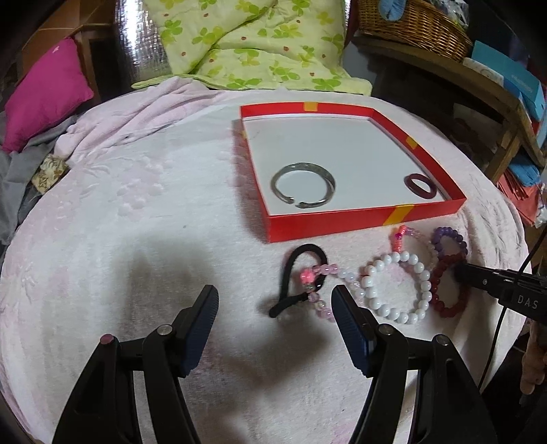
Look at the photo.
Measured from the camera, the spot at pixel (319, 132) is 29.1 centimeters away.
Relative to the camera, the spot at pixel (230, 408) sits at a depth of 9.9 centimeters.
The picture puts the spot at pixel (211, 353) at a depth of 12.1 centimeters.
